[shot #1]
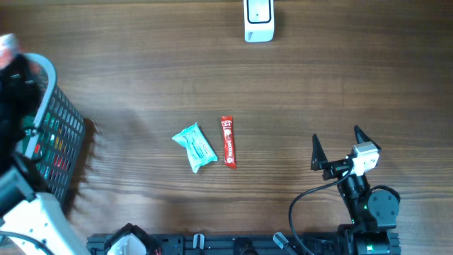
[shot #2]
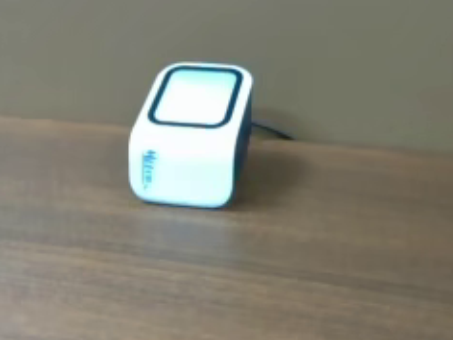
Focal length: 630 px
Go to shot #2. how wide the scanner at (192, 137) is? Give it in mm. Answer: Roughly 95 mm
